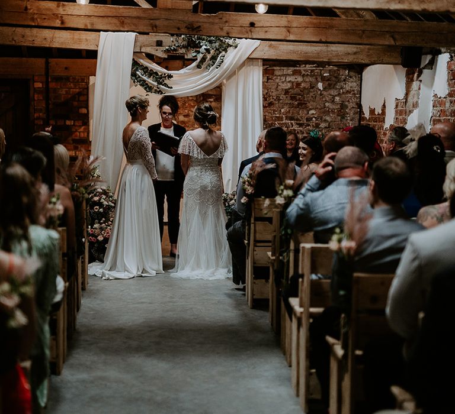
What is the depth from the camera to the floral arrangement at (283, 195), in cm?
473.0
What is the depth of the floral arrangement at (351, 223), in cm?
285.7
